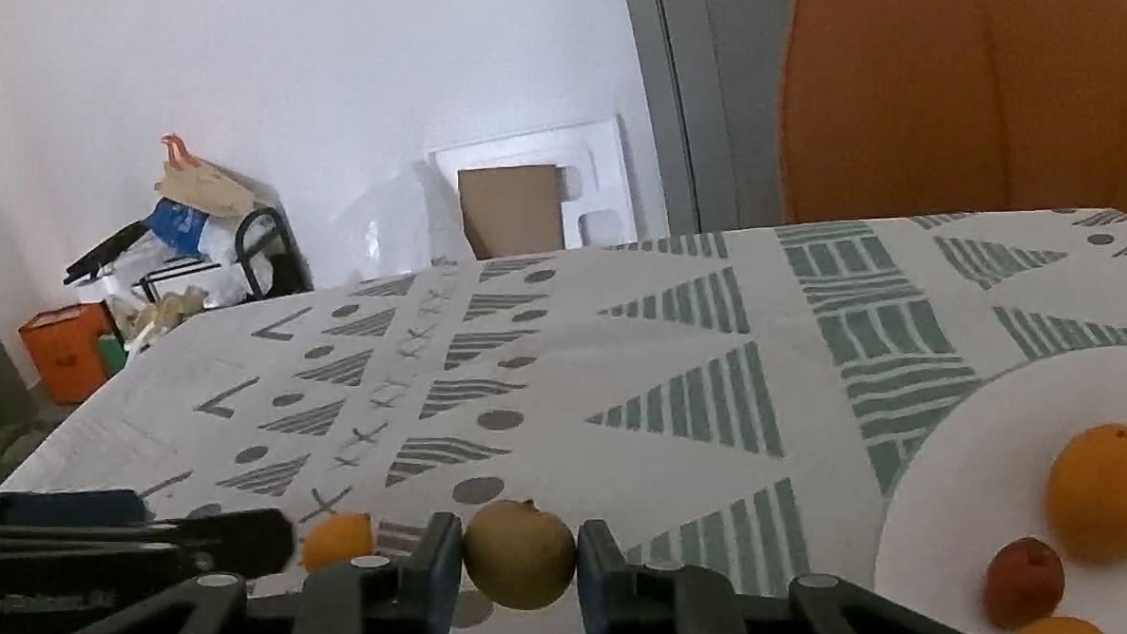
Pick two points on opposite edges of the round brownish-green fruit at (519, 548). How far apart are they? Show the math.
Real span ≈ 2.0 cm
Edges: (519, 502), (519, 609)
Span in the image = 609 - 502 = 107 px
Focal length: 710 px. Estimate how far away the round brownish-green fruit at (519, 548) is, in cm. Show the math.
Distance from the camera = focal length × real span / span in the image = 710 × 2.0 / 107 = 13.3 cm
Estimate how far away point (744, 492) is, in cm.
22.5
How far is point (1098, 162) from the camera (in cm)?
48.6
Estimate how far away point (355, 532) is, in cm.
23.8
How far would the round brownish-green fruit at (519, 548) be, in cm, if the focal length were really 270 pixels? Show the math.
Distance from the camera = focal length × real span / span in the image = 270 × 2.0 / 107 = 5.0 cm
